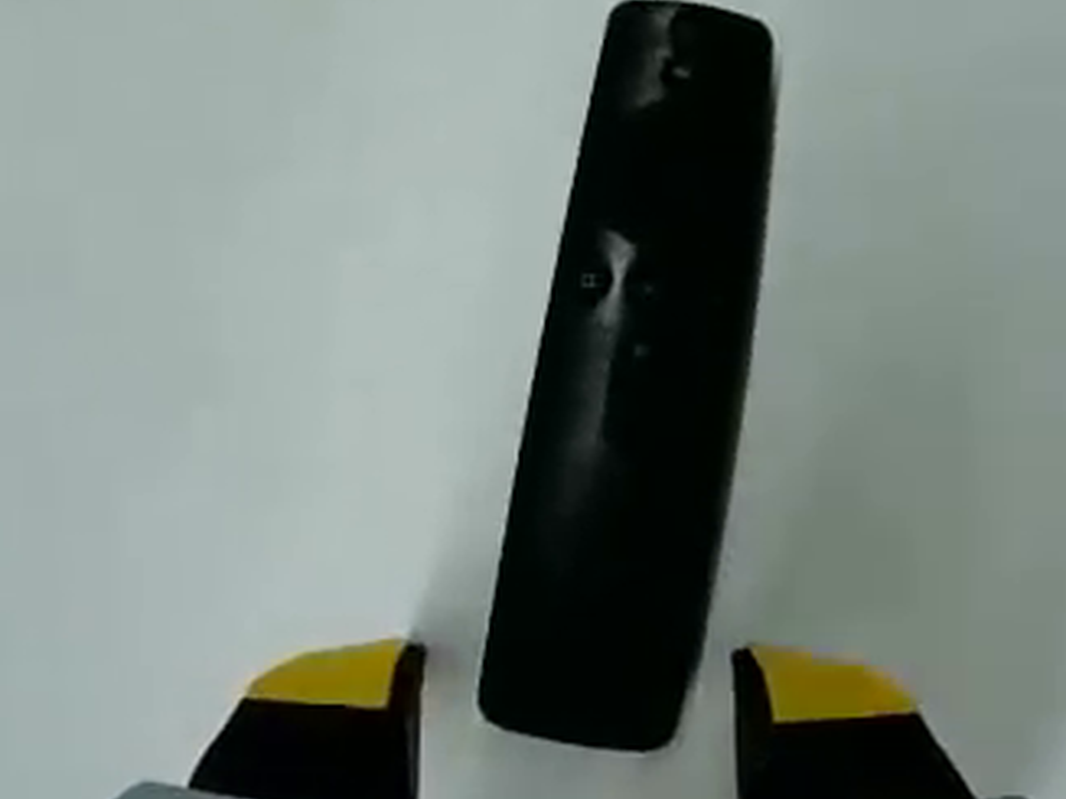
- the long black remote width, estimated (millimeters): 39
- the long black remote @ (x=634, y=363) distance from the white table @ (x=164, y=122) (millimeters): 141
